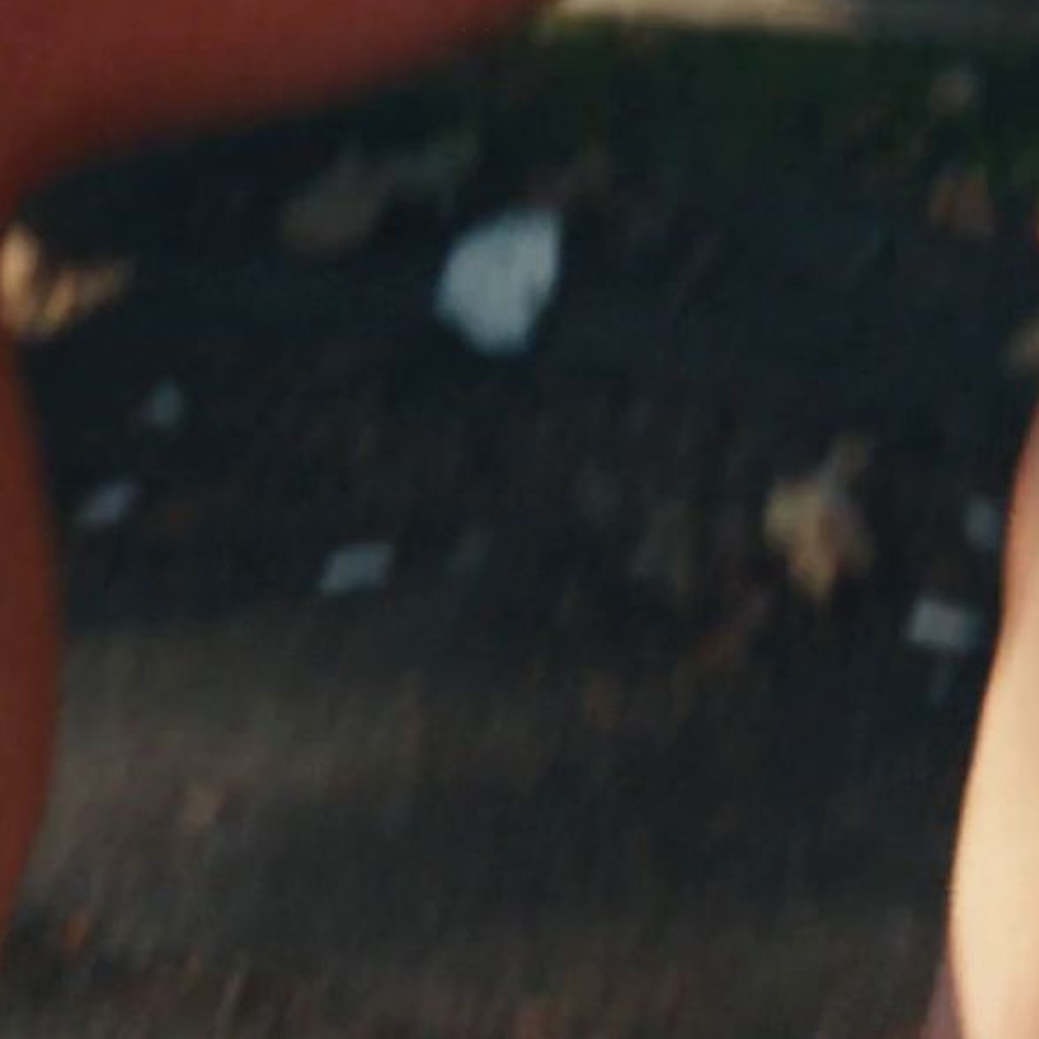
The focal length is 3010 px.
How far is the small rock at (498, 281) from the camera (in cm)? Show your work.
Opposite edges: (504, 212), (504, 355)
Actual size ≈ 10.7 cm
Apparent size = 355 - 212 = 143 px
Distance from the camera = focal length · actual size / apparent size = 3010 · 10.7 / 143 = 225.2 cm
